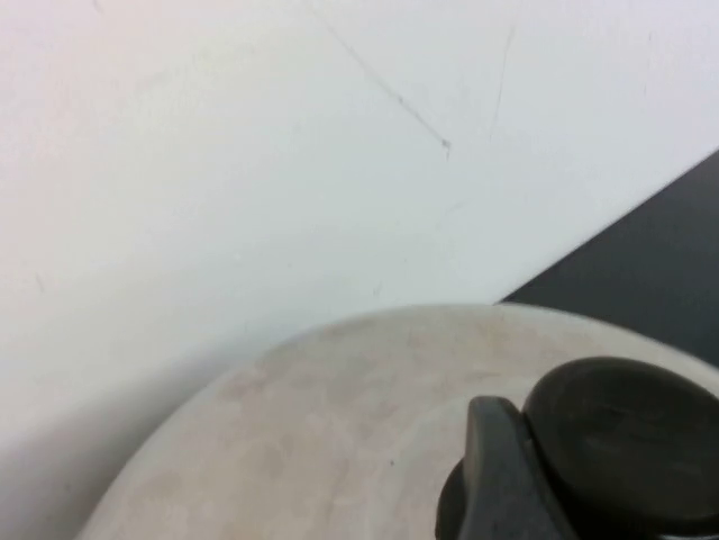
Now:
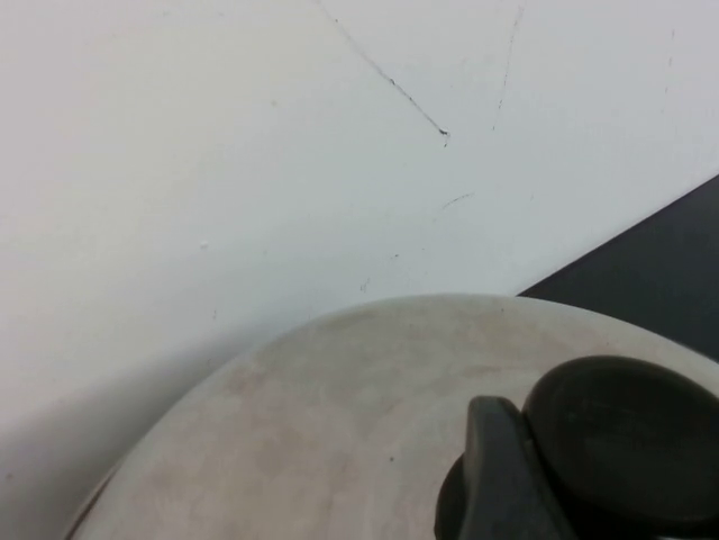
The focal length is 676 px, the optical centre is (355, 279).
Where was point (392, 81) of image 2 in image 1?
[400, 101]
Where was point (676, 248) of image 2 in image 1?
[658, 240]
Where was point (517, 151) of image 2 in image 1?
[511, 158]
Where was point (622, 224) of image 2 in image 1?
[607, 220]
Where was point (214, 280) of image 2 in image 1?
[242, 293]
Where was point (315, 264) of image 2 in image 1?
[331, 273]
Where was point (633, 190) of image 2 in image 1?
[616, 188]
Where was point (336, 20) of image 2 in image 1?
[351, 50]
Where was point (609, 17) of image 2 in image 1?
[592, 30]
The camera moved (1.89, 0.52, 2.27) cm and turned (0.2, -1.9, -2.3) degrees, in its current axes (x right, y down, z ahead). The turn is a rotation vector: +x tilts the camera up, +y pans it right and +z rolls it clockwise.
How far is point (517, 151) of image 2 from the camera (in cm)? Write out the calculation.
In image 1: (511, 158)
Lens distortion: small
Corrected for the turn = (511, 158) rotated by (-0.2, 1.9, 2.3) degrees = (539, 166)
Shift in x = 539 - 517 = 22 px
Pixels from centre = 539 - 355 = 184 px
Depth = (focal length * move right - pixels from centre * move ahead) / shift = (676 * 1.89 - 184 * 2.27) / 22 = (1277.64 - 417.68) / 22 = 859.96 / 22 = 39.1 cm
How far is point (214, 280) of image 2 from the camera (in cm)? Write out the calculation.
In image 1: (242, 293)
Lens distortion: small
Corrected for the turn = (242, 293) rotated by (-0.2, 1.9, 2.3) degrees = (264, 291)
Shift in x = 264 - 214 = 50 px
Pixels from centre = 264 - 355 = -91 px
Depth = (focal length * move right - pixels from centre * move ahead) / shift = (676 * 1.89 - (-91) * 2.27) / 50 = (1277.64 - (-206.57)) / 50 = 1484.21 / 50 = 29.7 cm
